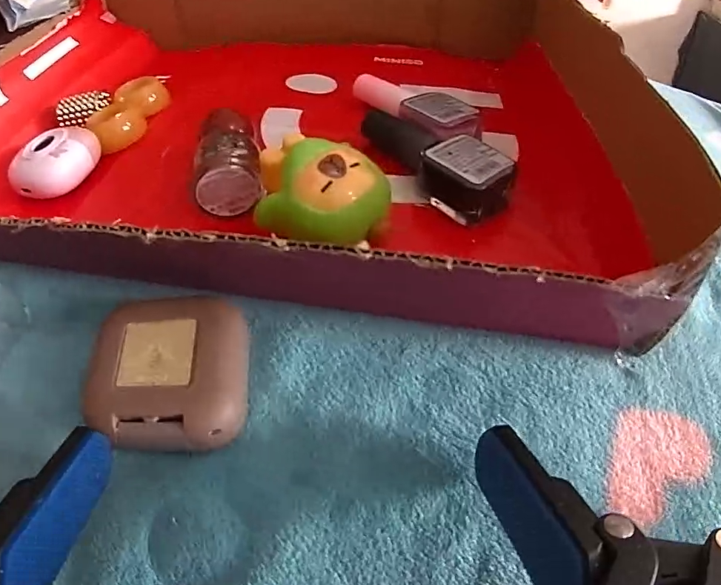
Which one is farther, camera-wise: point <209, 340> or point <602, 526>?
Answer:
point <209, 340>
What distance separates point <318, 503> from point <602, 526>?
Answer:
0.072 m
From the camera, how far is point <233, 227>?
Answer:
0.174 m
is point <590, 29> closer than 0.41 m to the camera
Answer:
yes
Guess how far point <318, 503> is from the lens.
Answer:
0.111 m
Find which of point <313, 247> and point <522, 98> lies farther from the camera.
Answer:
point <522, 98>
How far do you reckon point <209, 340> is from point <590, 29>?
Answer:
0.222 m
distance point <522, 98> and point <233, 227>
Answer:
0.202 m
